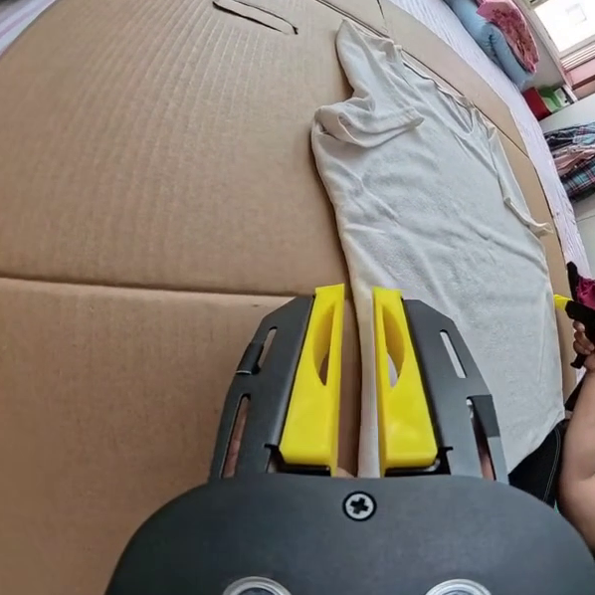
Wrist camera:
From where this photo was taken, how far away is the spot at (522, 302)? Report lengths in mm. Roughly is fine. 494 mm
What's the camera depth reading for the spot at (572, 112)? Report lengths in mm. Roughly is fine. 1612 mm
From this vantage point, how far off is the spot at (423, 116)? Report lengths in mm. Roughly is fine. 448 mm
